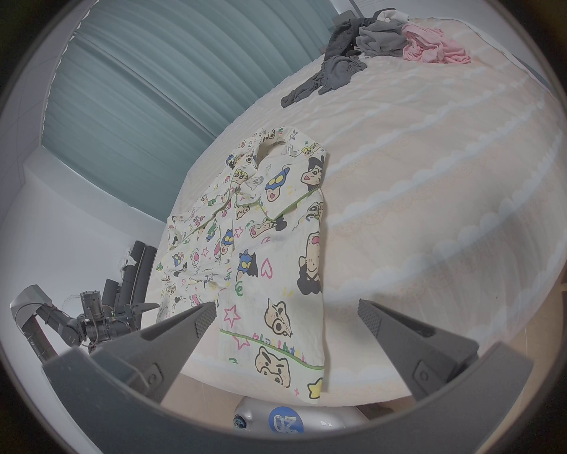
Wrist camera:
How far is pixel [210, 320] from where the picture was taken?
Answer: 83 mm
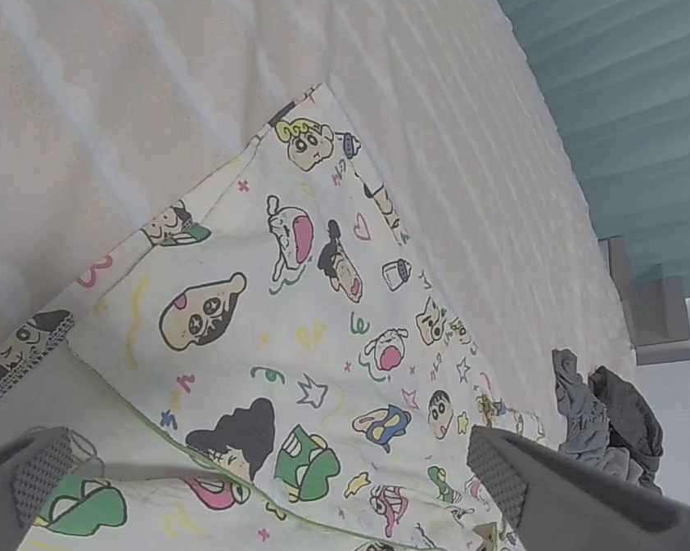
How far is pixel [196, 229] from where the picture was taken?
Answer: 216 mm
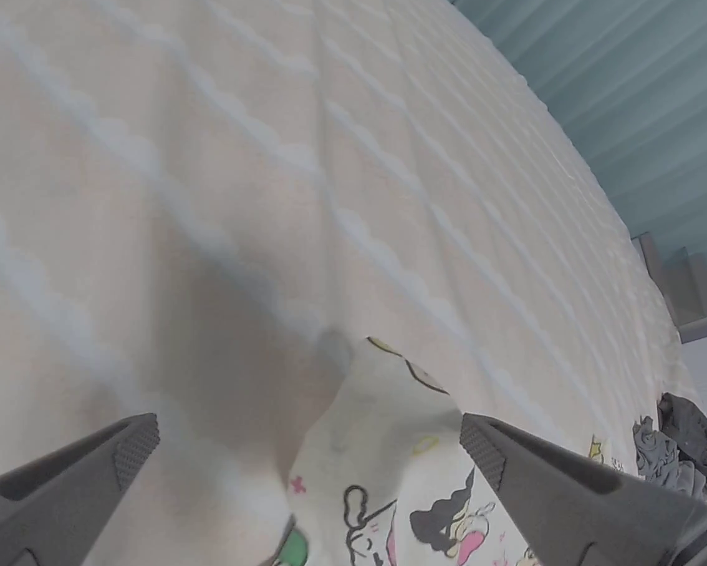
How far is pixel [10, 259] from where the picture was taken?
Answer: 89 mm
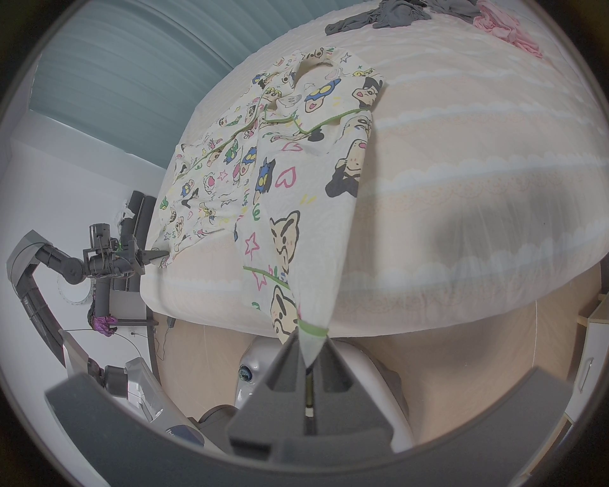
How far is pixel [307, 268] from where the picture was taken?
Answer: 83 mm
